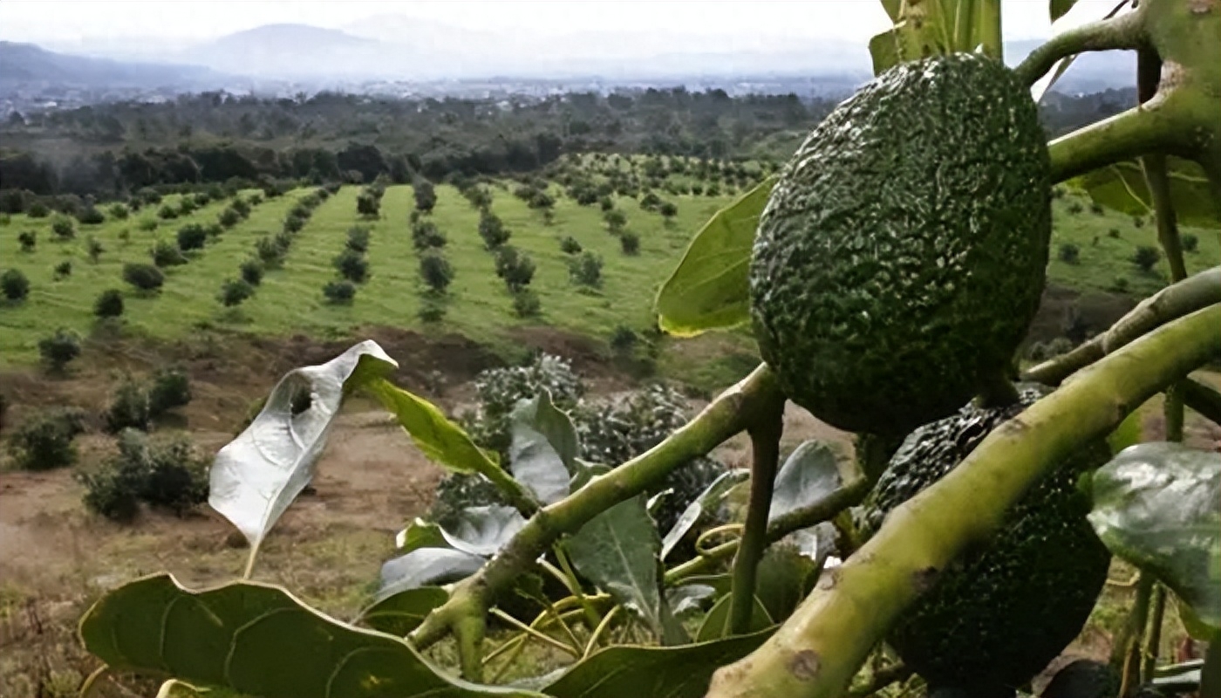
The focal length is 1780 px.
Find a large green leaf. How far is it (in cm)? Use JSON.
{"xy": [289, 441], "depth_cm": 58.7}
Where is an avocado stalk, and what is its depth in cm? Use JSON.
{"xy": [592, 505], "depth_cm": 48.3}
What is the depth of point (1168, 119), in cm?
46.2
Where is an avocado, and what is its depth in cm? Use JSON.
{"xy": [903, 244], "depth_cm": 46.9}
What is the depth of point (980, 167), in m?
0.473
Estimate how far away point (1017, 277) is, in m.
0.470
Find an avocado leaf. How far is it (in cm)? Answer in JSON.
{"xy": [714, 270], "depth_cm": 62.1}
